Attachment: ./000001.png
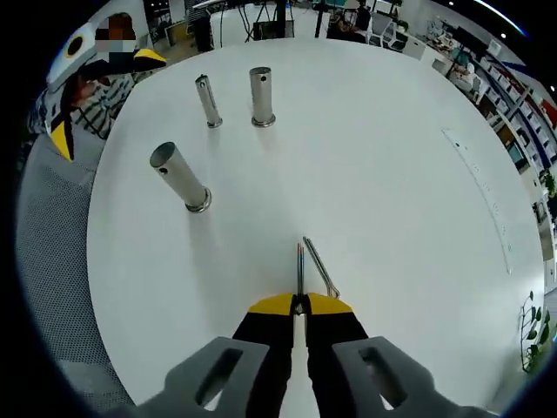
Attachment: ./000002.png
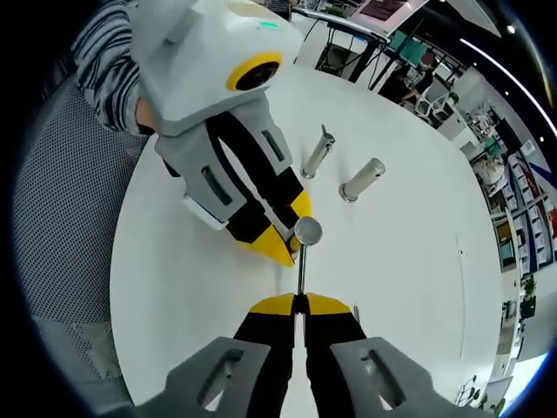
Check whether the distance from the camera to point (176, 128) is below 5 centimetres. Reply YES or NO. NO
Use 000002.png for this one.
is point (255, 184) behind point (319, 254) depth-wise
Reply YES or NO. NO
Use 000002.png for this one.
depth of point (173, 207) 16.1 centimetres
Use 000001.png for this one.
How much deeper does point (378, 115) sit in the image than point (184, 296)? 8.9 centimetres
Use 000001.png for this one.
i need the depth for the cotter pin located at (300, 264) 13.1 centimetres
